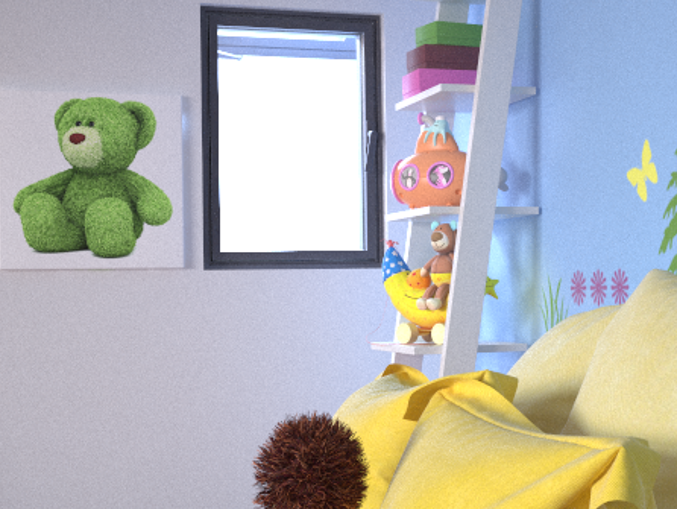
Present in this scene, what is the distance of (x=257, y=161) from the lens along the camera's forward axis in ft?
11.8

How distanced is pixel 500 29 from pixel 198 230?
3.29 ft

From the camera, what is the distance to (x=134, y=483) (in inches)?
136

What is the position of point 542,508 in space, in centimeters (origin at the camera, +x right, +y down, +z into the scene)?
(22, 28, 145)

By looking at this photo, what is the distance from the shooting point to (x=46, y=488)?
3.39m

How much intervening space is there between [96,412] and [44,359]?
18cm

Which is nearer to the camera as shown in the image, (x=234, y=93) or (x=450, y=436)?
(x=450, y=436)

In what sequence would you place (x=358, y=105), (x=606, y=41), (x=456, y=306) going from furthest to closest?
1. (x=358, y=105)
2. (x=456, y=306)
3. (x=606, y=41)

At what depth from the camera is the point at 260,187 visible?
361 centimetres

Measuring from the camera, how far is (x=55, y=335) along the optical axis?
3405mm

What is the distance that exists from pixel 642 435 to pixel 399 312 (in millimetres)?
1426

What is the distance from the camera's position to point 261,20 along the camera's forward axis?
11.8ft

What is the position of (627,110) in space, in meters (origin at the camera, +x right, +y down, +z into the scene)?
(0.56, -0.28, 2.59)

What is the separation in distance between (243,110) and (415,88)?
0.62 metres

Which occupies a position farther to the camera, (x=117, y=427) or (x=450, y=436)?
(x=117, y=427)

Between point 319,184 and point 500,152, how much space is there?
2.68ft

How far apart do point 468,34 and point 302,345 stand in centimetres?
95

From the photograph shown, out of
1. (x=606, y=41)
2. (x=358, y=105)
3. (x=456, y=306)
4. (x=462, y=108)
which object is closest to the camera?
(x=606, y=41)

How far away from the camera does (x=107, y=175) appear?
11.3 ft

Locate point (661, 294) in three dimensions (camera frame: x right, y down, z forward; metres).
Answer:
(0.47, 0.06, 1.92)

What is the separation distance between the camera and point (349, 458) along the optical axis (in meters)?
1.80

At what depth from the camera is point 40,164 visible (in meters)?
3.39

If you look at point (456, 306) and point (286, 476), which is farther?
point (456, 306)
